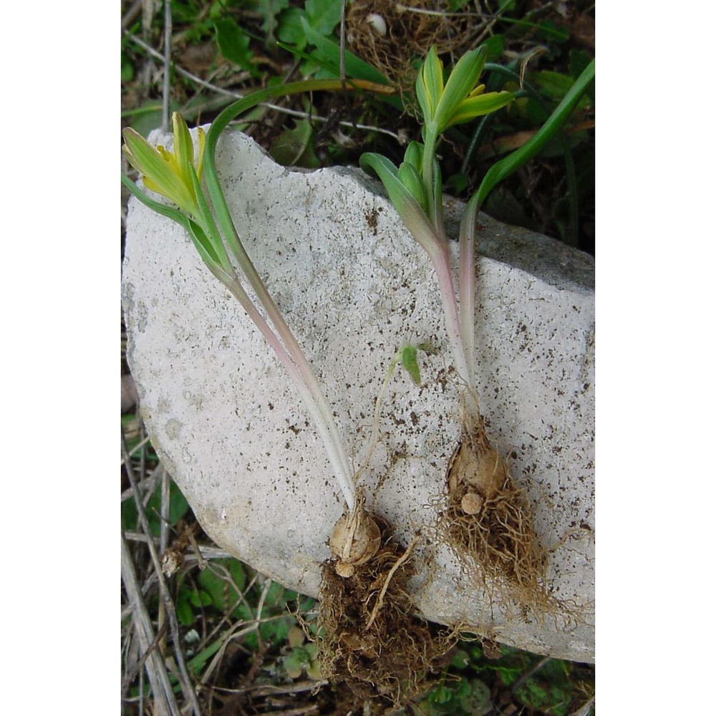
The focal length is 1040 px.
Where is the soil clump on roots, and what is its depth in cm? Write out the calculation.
Position in the image: (492, 525)
Edge pixels: (464, 414), (537, 616)
Span in the image = sqrt((537 - 464)^2 + (616 - 414)^2) = 215 px
True span ≈ 5.7 cm
Distance from the camera = focal length * true span / span in the image = 1040 * 5.7 / 215 = 27.6 cm
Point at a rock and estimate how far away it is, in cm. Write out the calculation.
Position in the image: (351, 358)
Edge pixels: (129, 247), (591, 515)
Span in the image = sqrt((591 - 129)^2 + (515 - 247)^2) = 534 px
True span ≈ 14.7 cm
Distance from the camera = focal length * true span / span in the image = 1040 * 14.7 / 534 = 28.6 cm
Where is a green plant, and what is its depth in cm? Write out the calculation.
Position in the image: (229, 245)
Edge pixels: (175, 112), (351, 510)
Span in the image = sqrt((351 - 175)^2 + (510 - 112)^2) = 435 px
True span ≈ 11.8 cm
Distance from the camera = focal length * true span / span in the image = 1040 * 11.8 / 435 = 28.2 cm
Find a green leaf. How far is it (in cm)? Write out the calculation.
Position in the image: (536, 139)
Edge pixels: (460, 230), (593, 61)
Span in the image = sqrt((593 - 460)^2 + (230 - 61)^2) = 215 px
True span ≈ 5.9 cm
Distance from the camera = focal length * true span / span in the image = 1040 * 5.9 / 215 = 28.5 cm
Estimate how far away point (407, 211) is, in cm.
27.4
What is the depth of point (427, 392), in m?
0.28
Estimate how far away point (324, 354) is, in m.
0.29
